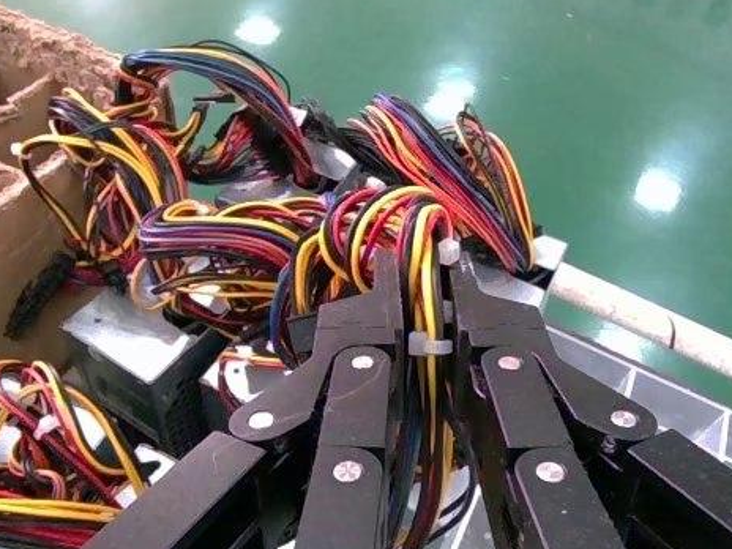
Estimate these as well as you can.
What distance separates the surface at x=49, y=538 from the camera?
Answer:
9.0 inches
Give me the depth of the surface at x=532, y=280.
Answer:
16.9 inches
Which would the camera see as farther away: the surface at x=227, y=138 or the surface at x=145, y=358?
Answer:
the surface at x=227, y=138
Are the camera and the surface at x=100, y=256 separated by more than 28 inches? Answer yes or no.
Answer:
no
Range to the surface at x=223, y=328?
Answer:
14.0 inches
